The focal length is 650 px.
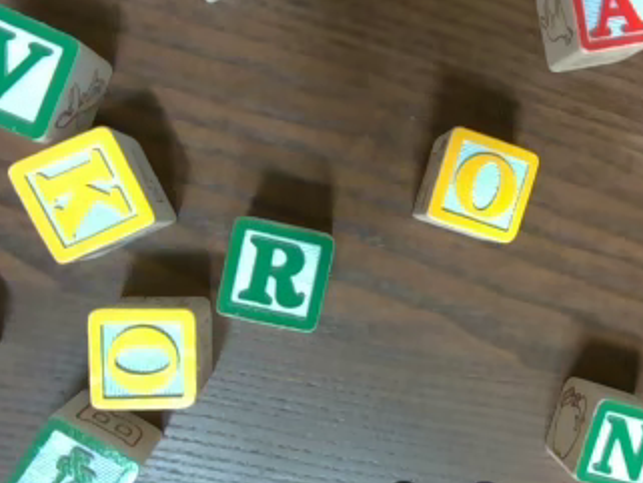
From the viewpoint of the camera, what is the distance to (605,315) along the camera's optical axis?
23.1 cm

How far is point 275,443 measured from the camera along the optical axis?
0.23 m

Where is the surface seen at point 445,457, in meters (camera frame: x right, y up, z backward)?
(0.046, -0.080, -0.232)

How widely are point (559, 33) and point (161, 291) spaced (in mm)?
159

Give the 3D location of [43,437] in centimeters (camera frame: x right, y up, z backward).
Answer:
(-7.9, -5.7, -20.1)

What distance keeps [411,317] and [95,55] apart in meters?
0.13

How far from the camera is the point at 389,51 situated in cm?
22.7

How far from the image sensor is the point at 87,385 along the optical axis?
231 millimetres

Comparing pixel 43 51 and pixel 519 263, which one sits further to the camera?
pixel 519 263

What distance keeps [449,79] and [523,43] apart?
30 mm

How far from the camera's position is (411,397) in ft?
0.76

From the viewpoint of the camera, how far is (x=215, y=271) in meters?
0.23

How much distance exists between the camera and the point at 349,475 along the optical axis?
232mm

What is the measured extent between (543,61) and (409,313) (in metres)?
0.10

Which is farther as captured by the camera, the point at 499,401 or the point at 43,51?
the point at 499,401

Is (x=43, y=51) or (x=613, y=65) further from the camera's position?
(x=613, y=65)

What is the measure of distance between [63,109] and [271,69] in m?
0.07

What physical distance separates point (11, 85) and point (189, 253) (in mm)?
69

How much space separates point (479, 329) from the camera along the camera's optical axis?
231 millimetres

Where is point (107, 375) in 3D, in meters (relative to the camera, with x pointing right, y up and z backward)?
(-0.061, -0.039, -0.199)

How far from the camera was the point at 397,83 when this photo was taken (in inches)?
8.96
